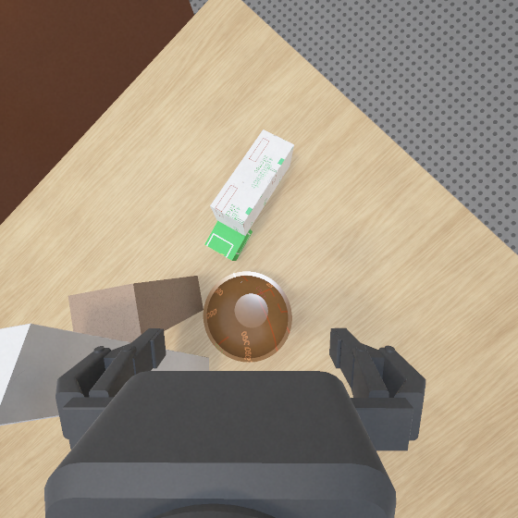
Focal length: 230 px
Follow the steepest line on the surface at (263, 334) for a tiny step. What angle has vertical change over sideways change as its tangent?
About 40°
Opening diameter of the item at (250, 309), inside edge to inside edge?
About 101 mm
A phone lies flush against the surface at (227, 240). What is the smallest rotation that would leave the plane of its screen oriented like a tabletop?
About 0°
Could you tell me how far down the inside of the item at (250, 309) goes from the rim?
About 35 mm
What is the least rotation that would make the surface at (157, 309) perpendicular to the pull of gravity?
About 90°
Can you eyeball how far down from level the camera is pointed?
About 83°
